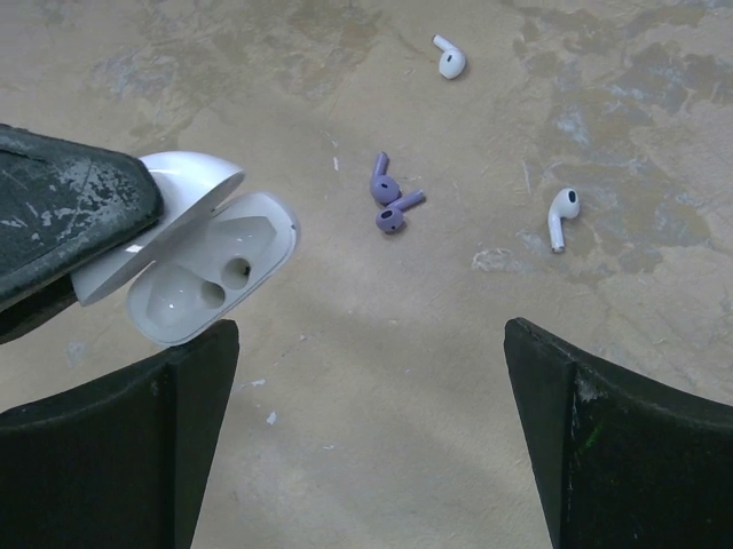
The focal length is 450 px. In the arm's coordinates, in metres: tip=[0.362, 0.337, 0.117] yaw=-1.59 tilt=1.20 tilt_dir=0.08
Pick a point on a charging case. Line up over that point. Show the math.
Charging case: at (212, 270)
Where the gripper would land: (419, 362)
Gap right in the image ≈ -0.025 m
Gap up in the image ≈ 0.006 m
Image right, in the arm's axes = (cos(yaw), sin(yaw)) = (cos(-1.59), sin(-1.59)) = (-0.019, -1.000)
Image up, in the arm's axes = (-sin(yaw), cos(yaw)) = (1.000, -0.019)
Move = gap right × image right + gap up × image up = -0.025 × (-0.019, -1.000) + 0.006 × (1.000, -0.019) = (0.006, 0.025) m
New position = tip + move = (0.362, 0.337) + (0.006, 0.025) = (0.368, 0.362) m
Distance to move = √(0.006² + 0.025²) = 0.026 m
Lined up to begin with (within 0.02 m)? 0.026 ≥ 0.02, so no
